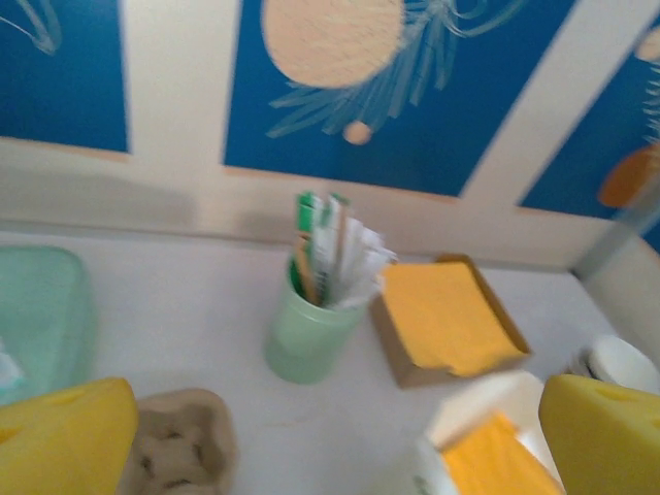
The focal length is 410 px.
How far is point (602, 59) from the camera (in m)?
0.58
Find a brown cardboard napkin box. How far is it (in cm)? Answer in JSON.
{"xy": [408, 375], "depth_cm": 53.8}
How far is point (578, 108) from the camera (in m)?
0.63
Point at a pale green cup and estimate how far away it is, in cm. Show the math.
Position in the image: (307, 337)
Edges: (276, 314), (340, 351)
Size in pixels = √((340 - 276)² + (351 - 314)²) = 74 px
Actual size ≈ 8.9 cm
Depth = focal length × actual size / size in pixels = 410 × 8.9 / 74 = 49.3 cm
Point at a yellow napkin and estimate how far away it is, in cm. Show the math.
Position in the image: (446, 322)
Edges: (408, 264), (479, 373)
Size in pixels = √((479 - 408)² + (373 - 264)²) = 130 px
Actual size ≈ 19.9 cm
Depth = focal length × actual size / size in pixels = 410 × 19.9 / 130 = 62.8 cm
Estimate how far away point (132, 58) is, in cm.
48.0
